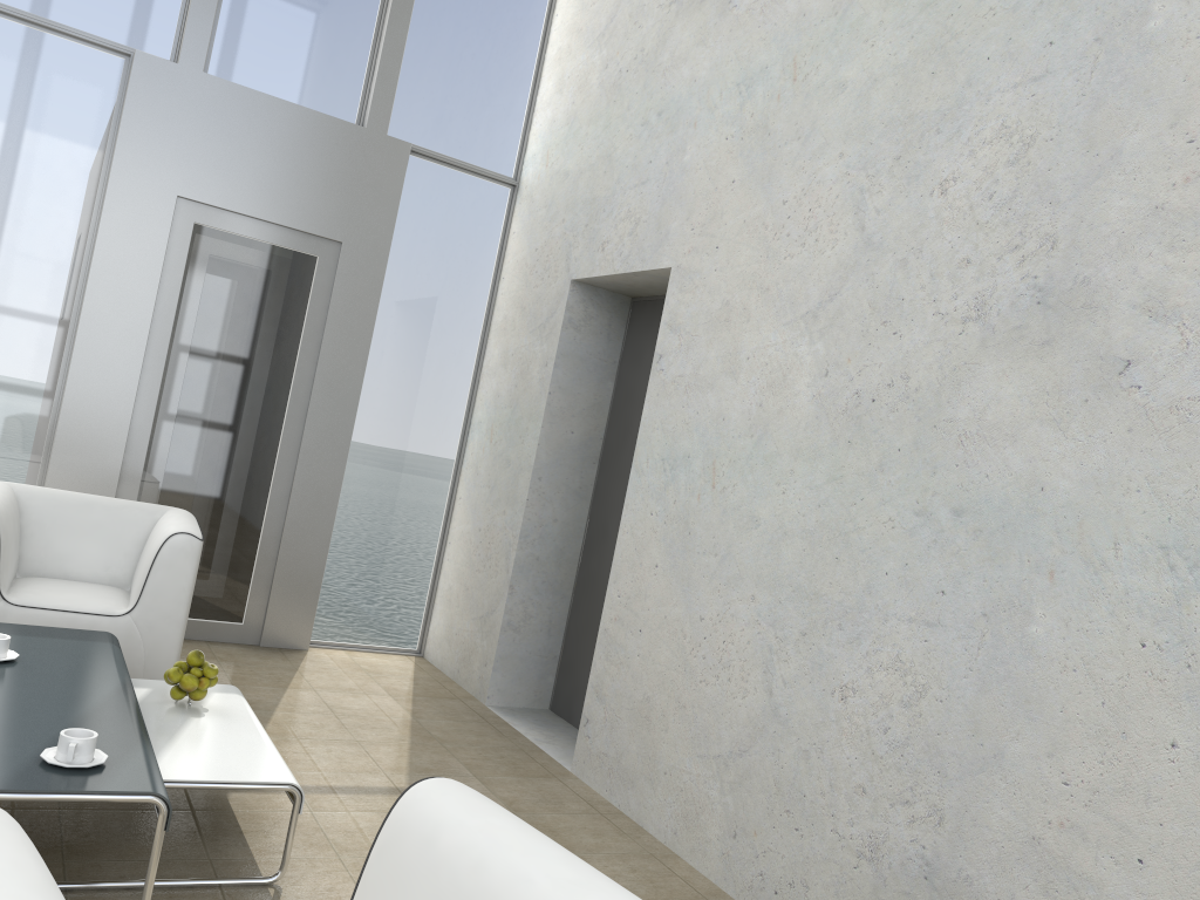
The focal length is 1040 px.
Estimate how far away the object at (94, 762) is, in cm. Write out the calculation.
Edges: (40, 756), (106, 759)
Physical span ≈ 14.6 cm
Span in the image = √((106 - 40)² + (759 - 756)²) = 66 px
Depth = focal length × physical span / span in the image = 1040 × 14.6 / 66 = 230.1 cm
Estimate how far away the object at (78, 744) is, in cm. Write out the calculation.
Edges: (56, 746), (95, 746)
Physical span ≈ 8.5 cm
Span in the image = 95 - 56 = 39 px
Depth = focal length × physical span / span in the image = 1040 × 8.5 / 39 = 226.7 cm
